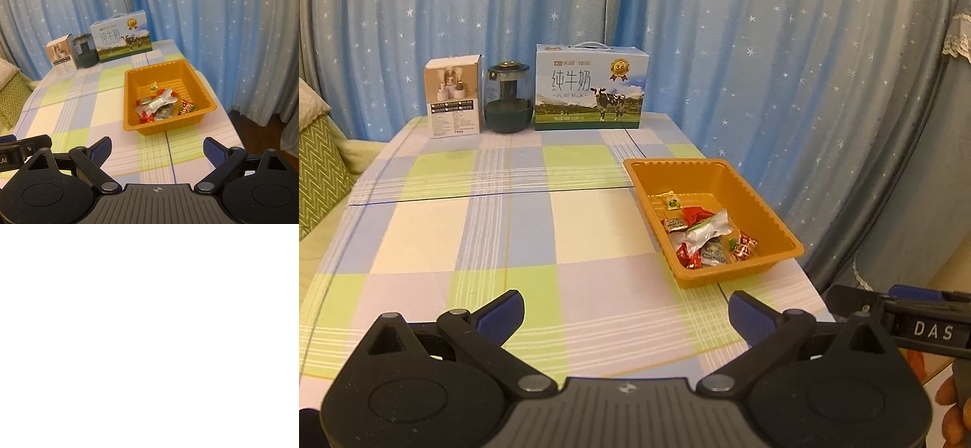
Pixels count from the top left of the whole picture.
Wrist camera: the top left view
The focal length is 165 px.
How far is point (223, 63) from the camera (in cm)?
98.5
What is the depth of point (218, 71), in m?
1.026
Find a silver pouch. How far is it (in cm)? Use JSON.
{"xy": [158, 103], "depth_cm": 42.9}
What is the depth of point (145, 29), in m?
0.737
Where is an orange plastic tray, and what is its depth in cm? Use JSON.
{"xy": [203, 90], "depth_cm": 40.6}
